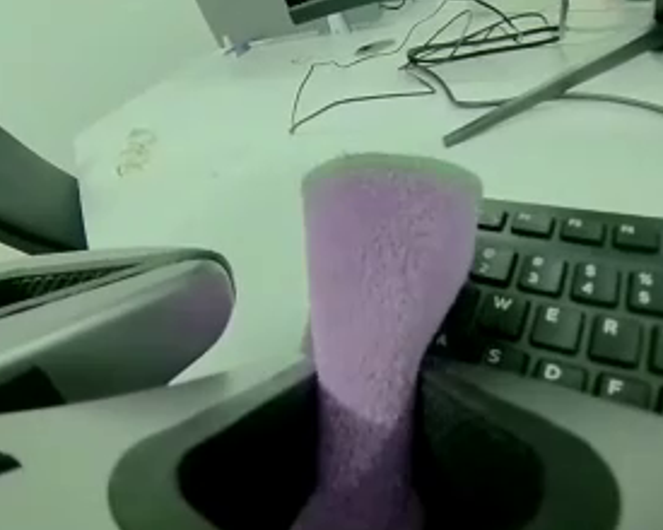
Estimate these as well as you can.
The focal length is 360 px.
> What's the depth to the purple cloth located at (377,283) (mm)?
~98 mm
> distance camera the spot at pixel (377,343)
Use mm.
~95 mm
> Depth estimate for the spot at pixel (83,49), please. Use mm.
~1415 mm
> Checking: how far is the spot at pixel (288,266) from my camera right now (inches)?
~9.1 in
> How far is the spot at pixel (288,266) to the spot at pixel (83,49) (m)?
~1.972 m
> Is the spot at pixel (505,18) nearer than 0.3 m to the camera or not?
no
